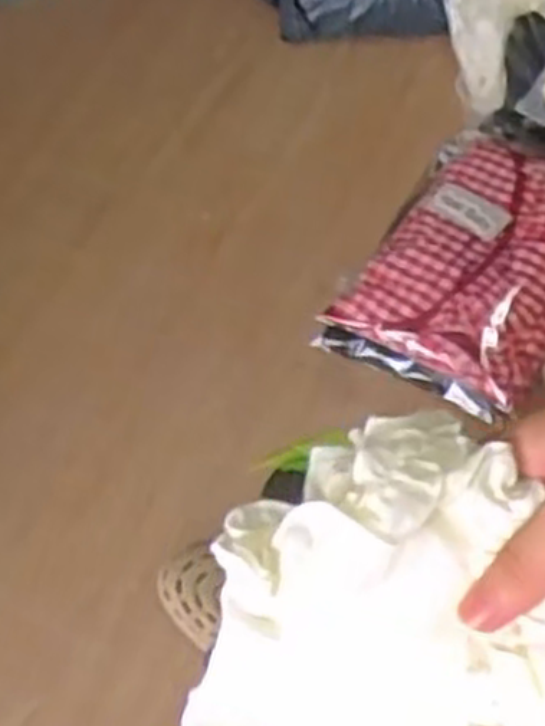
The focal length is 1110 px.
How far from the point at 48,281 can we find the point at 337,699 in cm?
93.7

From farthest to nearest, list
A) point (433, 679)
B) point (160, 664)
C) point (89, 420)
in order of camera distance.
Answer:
point (89, 420) > point (160, 664) > point (433, 679)

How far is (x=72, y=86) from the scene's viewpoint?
1.43 meters

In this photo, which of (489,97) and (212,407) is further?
(489,97)

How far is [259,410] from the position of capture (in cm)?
117.9

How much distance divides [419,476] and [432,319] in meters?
0.71

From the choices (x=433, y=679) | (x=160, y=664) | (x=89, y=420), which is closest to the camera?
(x=433, y=679)

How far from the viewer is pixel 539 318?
3.493ft

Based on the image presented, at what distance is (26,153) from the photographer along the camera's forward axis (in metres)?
1.41

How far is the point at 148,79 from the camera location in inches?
55.98

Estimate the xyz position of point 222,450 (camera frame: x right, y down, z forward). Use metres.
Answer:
(-0.051, 0.091, 1.152)

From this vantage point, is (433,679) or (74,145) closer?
(433,679)

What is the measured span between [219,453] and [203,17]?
0.62 m

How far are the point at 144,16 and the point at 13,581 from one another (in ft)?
2.44

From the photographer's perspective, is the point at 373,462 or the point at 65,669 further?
the point at 65,669

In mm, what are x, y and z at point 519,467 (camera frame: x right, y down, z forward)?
(86, 36, 377)

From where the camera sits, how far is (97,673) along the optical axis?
1.07 metres

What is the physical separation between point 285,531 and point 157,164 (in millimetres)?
1059

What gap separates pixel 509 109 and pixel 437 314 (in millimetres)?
332

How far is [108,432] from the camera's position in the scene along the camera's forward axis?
1169mm

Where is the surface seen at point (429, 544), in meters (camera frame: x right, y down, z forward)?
(0.054, 0.063, 0.379)

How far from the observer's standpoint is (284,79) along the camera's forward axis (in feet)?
4.64

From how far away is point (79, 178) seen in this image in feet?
4.49
